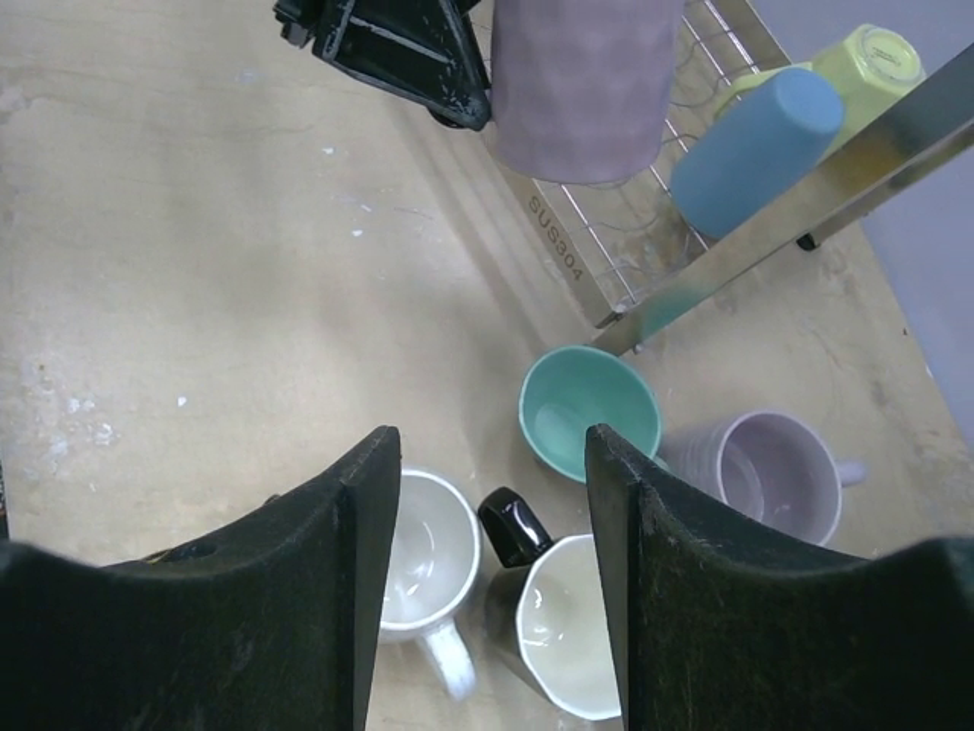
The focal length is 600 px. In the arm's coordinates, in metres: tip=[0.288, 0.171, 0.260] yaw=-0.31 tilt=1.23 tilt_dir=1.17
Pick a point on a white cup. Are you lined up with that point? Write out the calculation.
White cup: at (417, 547)
Going straight down, the gripper lands at: (398, 519)
Gap right in the picture: about 0.012 m
Gap up in the picture: about -0.017 m
Picture right, in the arm's axes = (cos(yaw), sin(yaw)) = (cos(-0.31), sin(-0.31)) = (0.952, -0.305)
Picture up, in the arm's axes = (-sin(yaw), cos(yaw)) = (0.305, 0.952)
Move = gap right * picture right + gap up * picture up = 0.012 * (0.952, -0.305) + (-0.017) * (0.305, 0.952) = (0.006, -0.020) m
Goal = tip + move = (0.288, 0.171) + (0.006, -0.020) = (0.294, 0.151) m
Distance to move = sqrt(0.006^2 + (-0.020)^2) = 0.021 m
Lined up (within 0.02 m)? 0.021 >= 0.02, so no
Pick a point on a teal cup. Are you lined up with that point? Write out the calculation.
Teal cup: at (591, 411)
Going straight down, the gripper lands at: (398, 519)
Gap right in the picture: about 0.129 m
Gap up in the picture: about 0.074 m
Picture right, in the arm's axes = (cos(yaw), sin(yaw)) = (cos(-0.31), sin(-0.31)) = (0.952, -0.305)
Picture up, in the arm's axes = (-sin(yaw), cos(yaw)) = (0.305, 0.952)
Move = gap right * picture right + gap up * picture up = 0.129 * (0.952, -0.305) + 0.074 * (0.305, 0.952) = (0.145, 0.031) m
Goal = tip + move = (0.288, 0.171) + (0.145, 0.031) = (0.433, 0.202) m
Distance to move = sqrt(0.145^2 + 0.031^2) = 0.148 m
Lined up (within 0.02 m)? 0.148 >= 0.02, so no
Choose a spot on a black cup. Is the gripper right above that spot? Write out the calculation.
Black cup: at (556, 609)
Going straight down, the gripper lands at: (398, 519)
Gap right in the picture: about 0.104 m
Gap up in the picture: about -0.056 m
Picture right, in the arm's axes = (cos(yaw), sin(yaw)) = (cos(-0.31), sin(-0.31)) = (0.952, -0.305)
Picture up, in the arm's axes = (-sin(yaw), cos(yaw)) = (0.305, 0.952)
Move = gap right * picture right + gap up * picture up = 0.104 * (0.952, -0.305) + (-0.056) * (0.305, 0.952) = (0.082, -0.085) m
Goal = tip + move = (0.288, 0.171) + (0.082, -0.085) = (0.370, 0.086) m
Distance to move = sqrt(0.082^2 + (-0.085)^2) = 0.118 m
Lined up (within 0.02 m)? 0.118 >= 0.02, so no
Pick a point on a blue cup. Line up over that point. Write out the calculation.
Blue cup: at (754, 145)
Going straight down, the gripper lands at: (398, 519)
Gap right in the picture: about 0.204 m
Gap up in the picture: about 0.227 m
Picture right, in the arm's axes = (cos(yaw), sin(yaw)) = (cos(-0.31), sin(-0.31)) = (0.952, -0.305)
Picture up, in the arm's axes = (-sin(yaw), cos(yaw)) = (0.305, 0.952)
Move = gap right * picture right + gap up * picture up = 0.204 * (0.952, -0.305) + 0.227 * (0.305, 0.952) = (0.263, 0.154) m
Goal = tip + move = (0.288, 0.171) + (0.263, 0.154) = (0.551, 0.325) m
Distance to move = sqrt(0.263^2 + 0.154^2) = 0.305 m
Lined up before the move (within 0.02 m)? 0.305 >= 0.02, so no
